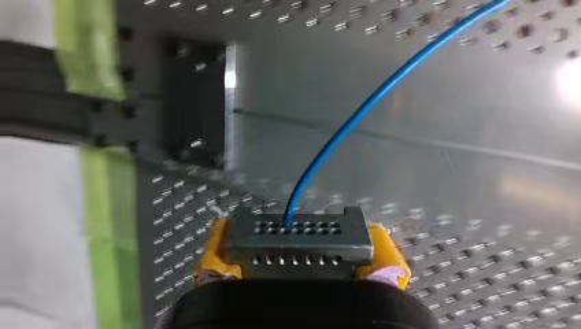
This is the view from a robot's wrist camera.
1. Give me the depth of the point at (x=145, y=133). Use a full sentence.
From where the picture was taken, the point at (x=145, y=133) is about 33.6 centimetres away.
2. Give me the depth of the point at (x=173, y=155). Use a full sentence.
From where the picture was taken, the point at (x=173, y=155) is about 33.1 centimetres away.
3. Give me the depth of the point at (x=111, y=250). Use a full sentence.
From where the picture was taken, the point at (x=111, y=250) is about 38.6 centimetres away.
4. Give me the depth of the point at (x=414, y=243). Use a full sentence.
From where the picture was taken, the point at (x=414, y=243) is about 31.7 centimetres away.
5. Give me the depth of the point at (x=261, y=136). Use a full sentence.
From where the picture was taken, the point at (x=261, y=136) is about 31.6 centimetres away.
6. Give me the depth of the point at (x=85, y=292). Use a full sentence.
From where the picture was taken, the point at (x=85, y=292) is about 41.2 centimetres away.
